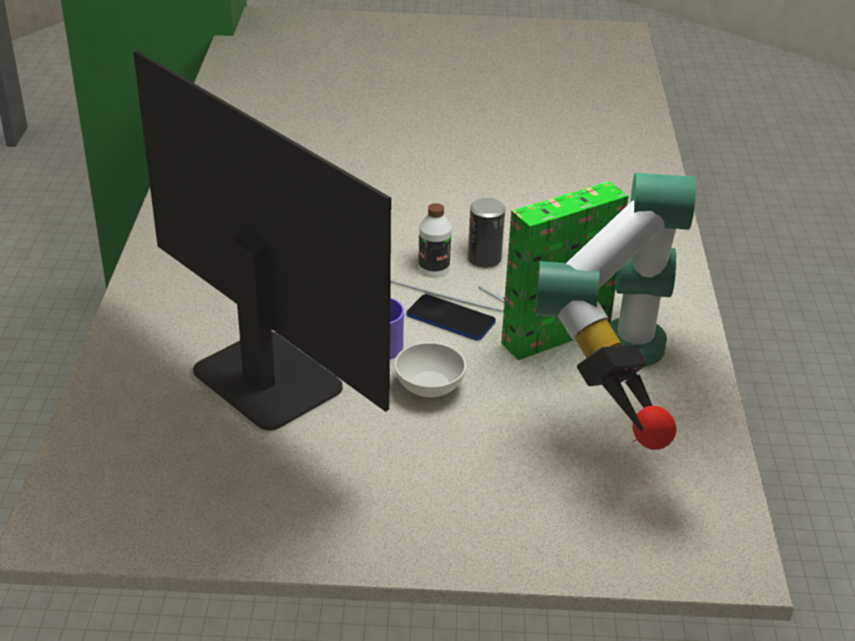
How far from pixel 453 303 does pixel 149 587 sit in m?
0.787

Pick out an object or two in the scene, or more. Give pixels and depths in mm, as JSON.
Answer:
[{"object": "bottle", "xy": [434, 243], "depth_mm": 2299}]

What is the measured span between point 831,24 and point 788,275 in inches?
67.22

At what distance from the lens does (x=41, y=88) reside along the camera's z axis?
194.51 inches

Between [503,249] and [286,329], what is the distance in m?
0.612

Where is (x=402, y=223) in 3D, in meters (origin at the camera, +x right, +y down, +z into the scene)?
(-0.051, -0.194, 2.497)

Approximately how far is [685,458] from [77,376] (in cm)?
100.7

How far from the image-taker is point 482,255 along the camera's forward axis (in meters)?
2.354

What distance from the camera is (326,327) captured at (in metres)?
1.877

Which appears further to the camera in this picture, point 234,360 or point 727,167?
point 727,167

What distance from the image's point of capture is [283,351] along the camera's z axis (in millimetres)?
2141

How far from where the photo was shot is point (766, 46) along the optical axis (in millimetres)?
5437

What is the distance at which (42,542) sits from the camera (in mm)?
1790

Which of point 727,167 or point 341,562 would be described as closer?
point 341,562

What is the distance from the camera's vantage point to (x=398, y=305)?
2.149m

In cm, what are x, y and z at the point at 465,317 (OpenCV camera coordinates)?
(6.8, -0.5, 223.6)

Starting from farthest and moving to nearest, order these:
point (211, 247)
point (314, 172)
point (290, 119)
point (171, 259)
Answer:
point (290, 119) > point (171, 259) > point (211, 247) > point (314, 172)

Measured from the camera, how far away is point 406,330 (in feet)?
7.267
